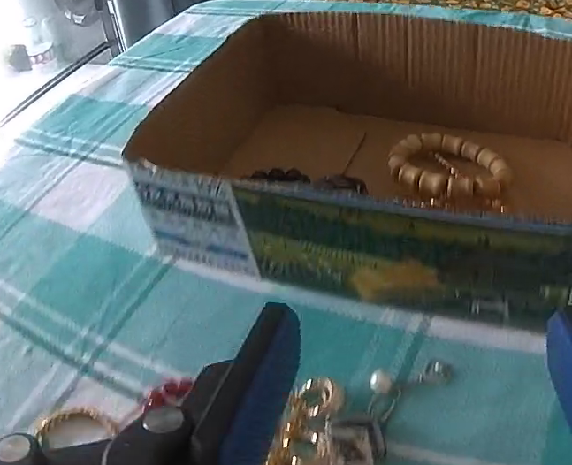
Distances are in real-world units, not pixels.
- Q: distance between pixel (125, 155) and pixel (51, 11)?
- ~269.6 cm.
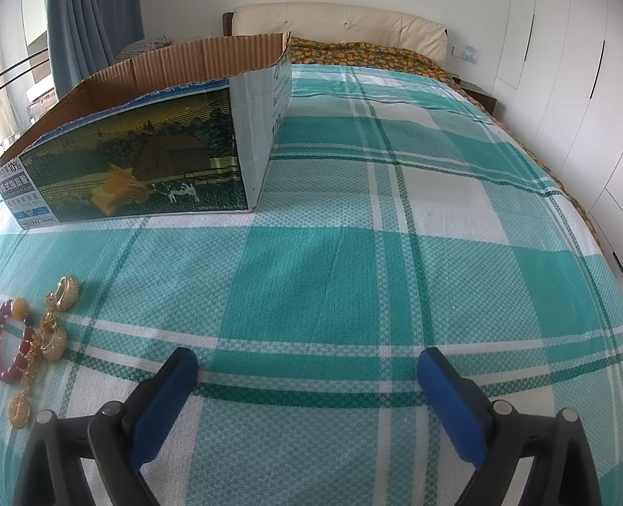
- Q: distance between pixel (400, 446) and pixel (195, 261)?
- ~13.6 cm.
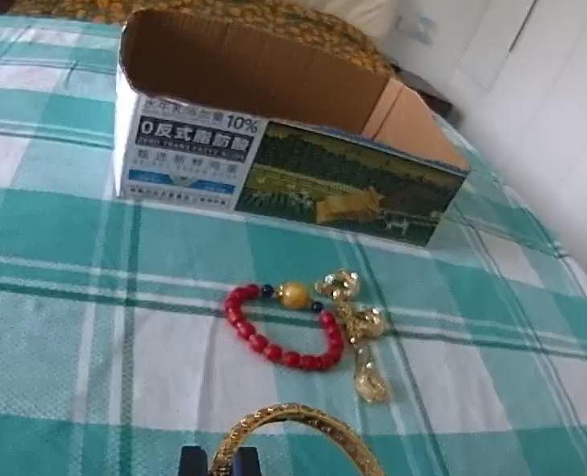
- Q: distance between pixel (333, 288) and pixel (571, 212)?
- ~217.9 cm.
